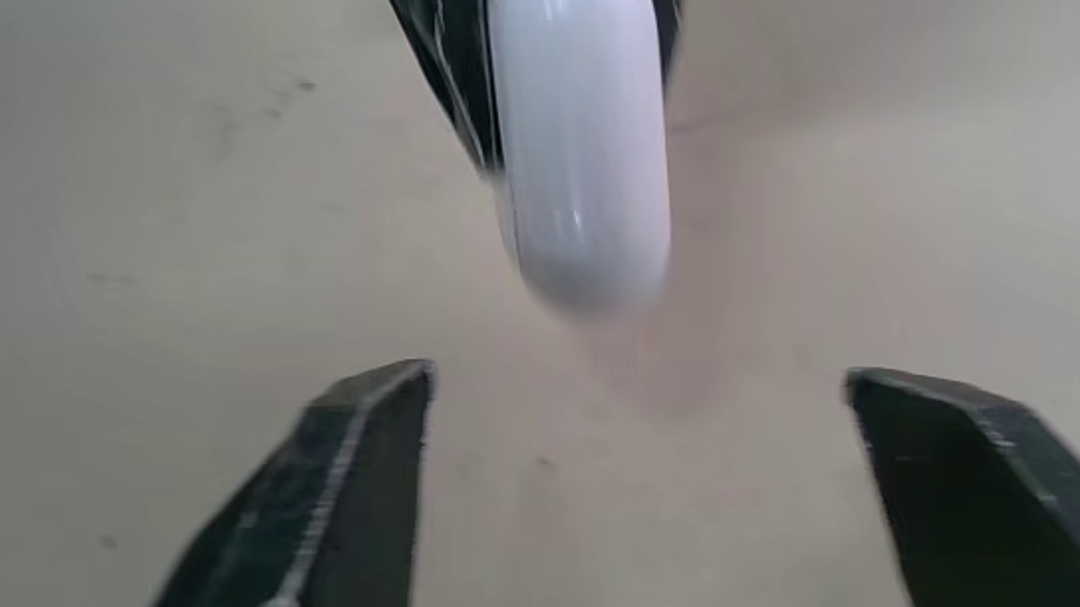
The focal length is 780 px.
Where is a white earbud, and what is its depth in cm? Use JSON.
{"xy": [582, 187], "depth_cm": 9.8}
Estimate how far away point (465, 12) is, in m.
0.106
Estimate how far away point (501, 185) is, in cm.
10.7
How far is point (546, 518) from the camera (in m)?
0.137
